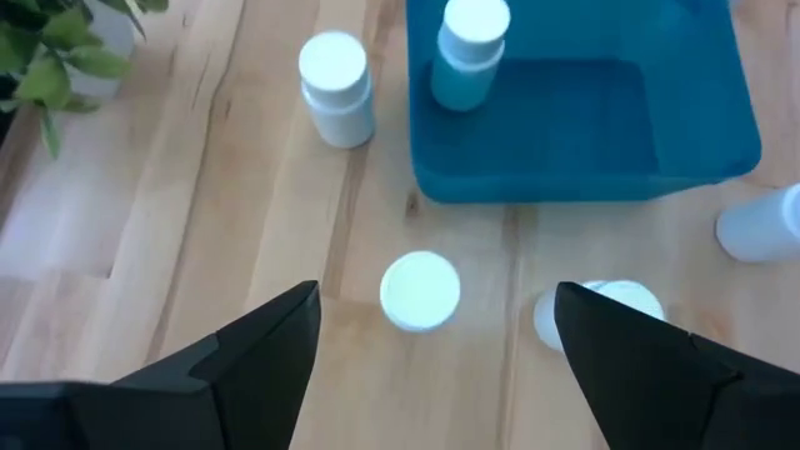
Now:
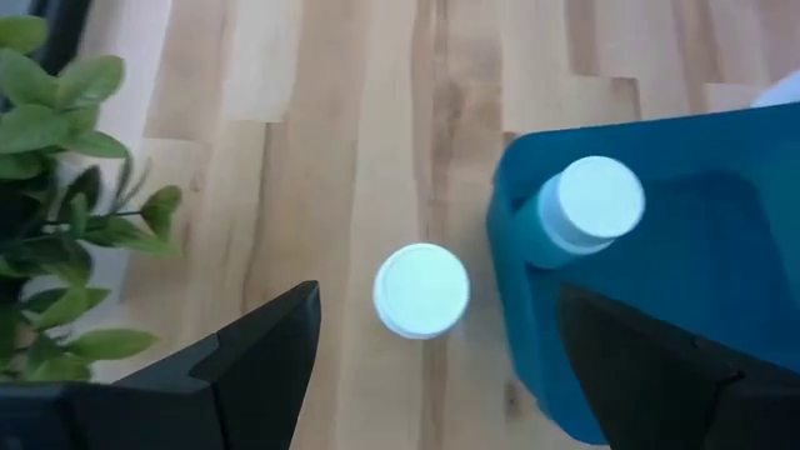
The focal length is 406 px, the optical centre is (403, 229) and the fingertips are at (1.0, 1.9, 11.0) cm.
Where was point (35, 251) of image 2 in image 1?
out of view
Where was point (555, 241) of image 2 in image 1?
[450, 62]
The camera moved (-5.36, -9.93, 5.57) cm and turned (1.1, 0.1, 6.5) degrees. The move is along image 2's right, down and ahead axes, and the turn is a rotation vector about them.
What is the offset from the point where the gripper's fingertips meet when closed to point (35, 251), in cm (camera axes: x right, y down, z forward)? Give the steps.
Match in image 1: out of view, so can't triangulate
Depth by eye ≈ 14.2 cm
Right of the camera ≈ -13.1 cm
Down from the camera ≈ 0.8 cm
From the fingertips = (right, down, depth) − fingertips = (-13.1, 0.8, 14.2) − (1.0, 1.9, 11.0) = (-14.1, -1.1, 3.2) cm
Would closing now pinch that exact spot? no
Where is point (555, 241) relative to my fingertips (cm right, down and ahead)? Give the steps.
Match in image 1: (450, 62)
Lens distortion: small
With the camera's turn undone = (450, 62) rotated by (-1.1, -0.1, -6.5) degrees = (430, 67)
Parallax in y = 67 − 241 = -174 px
Pixels from centre = 67 − 229 = -162 px
Depth = (focal length × move down − pixels from centre × move ahead) / parallax = (406 × (-9.93) − (-162) × 5.57) / (-174) = (-4031.58 − (-902.34)) / (-174) = -3129.24 / (-174) = 18.0 cm
Right of the camera = (x − centre x) × depth / focal length = (555 − 403) × 18.0 / 406 = 6.7 cm
Down from the camera = (y − centre y) × depth / focal length = (241 − 229) × 18.0 / 406 = 0.5 cm
From the fingertips = (right, down, depth) − fingertips = (6.7, 0.5, 18.0) − (1.0, 1.9, 11.0) = (5.7, -1.4, 7.0) cm
Would closing now pinch that exact spot? no
